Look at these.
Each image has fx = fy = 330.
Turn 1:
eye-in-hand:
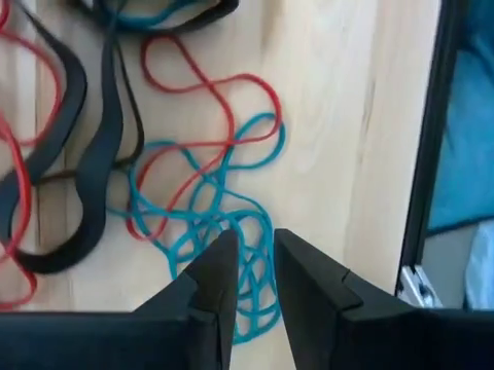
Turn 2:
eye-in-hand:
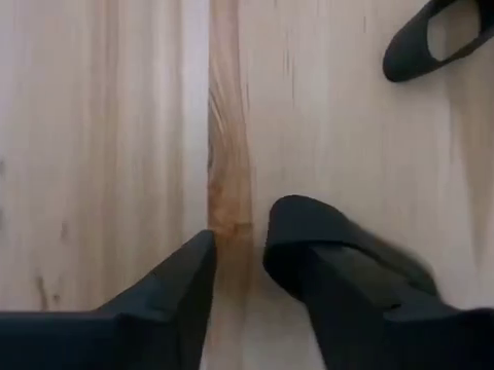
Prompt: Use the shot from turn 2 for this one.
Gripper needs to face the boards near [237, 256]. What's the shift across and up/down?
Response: left by 7 mm and down by 4 mm

